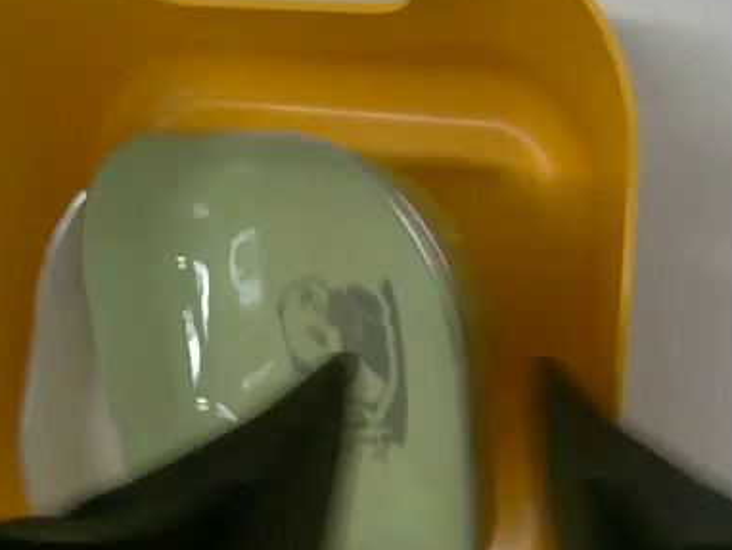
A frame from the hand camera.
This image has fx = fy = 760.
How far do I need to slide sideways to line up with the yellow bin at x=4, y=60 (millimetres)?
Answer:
Left by 128mm.
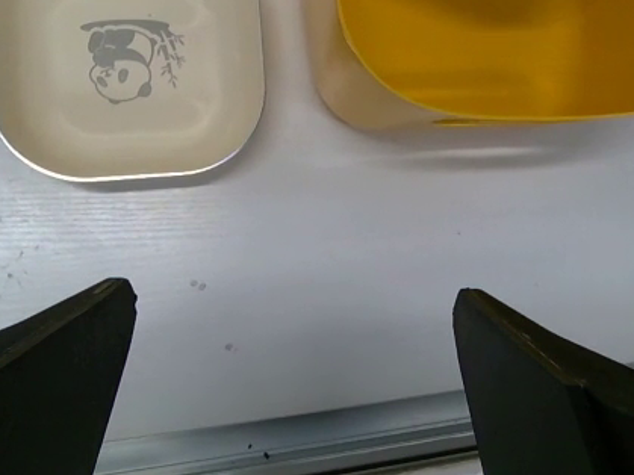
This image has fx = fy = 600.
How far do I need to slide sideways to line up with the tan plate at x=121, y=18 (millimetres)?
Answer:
Left by 109mm.
